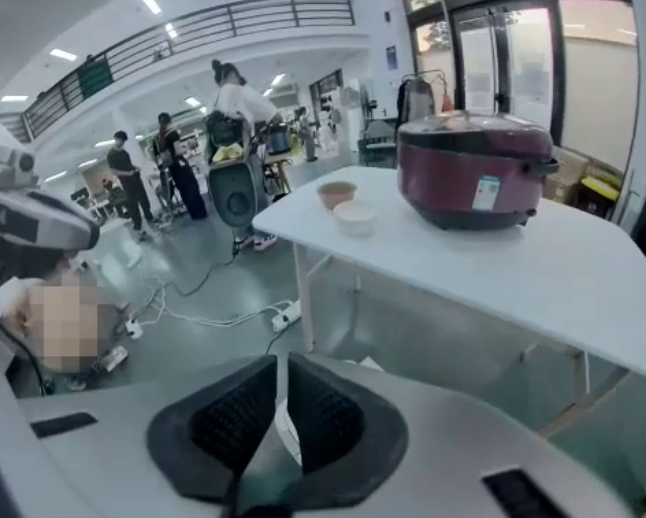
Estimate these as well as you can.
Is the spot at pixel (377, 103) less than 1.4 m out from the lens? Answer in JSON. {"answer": false}
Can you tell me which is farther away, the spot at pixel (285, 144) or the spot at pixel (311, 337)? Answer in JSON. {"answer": "spot at pixel (285, 144)"}
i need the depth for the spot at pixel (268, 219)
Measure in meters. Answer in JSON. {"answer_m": 0.58}
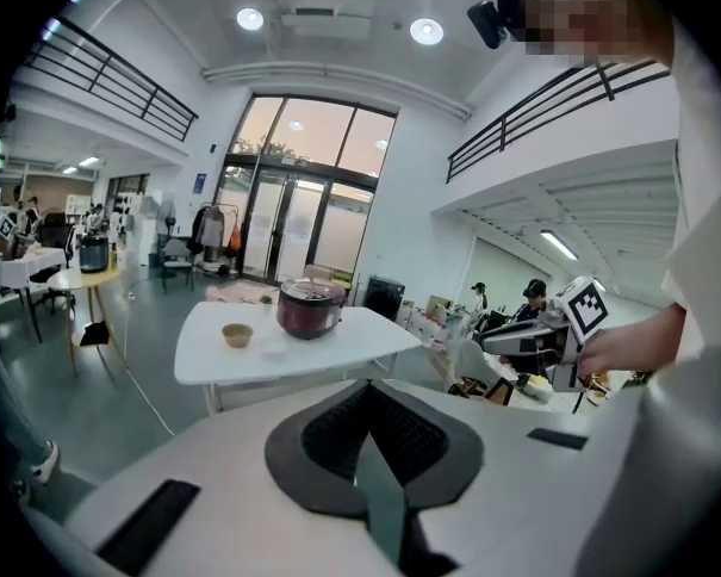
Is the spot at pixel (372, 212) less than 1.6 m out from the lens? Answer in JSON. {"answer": false}
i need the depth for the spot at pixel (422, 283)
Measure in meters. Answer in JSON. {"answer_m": 3.69}
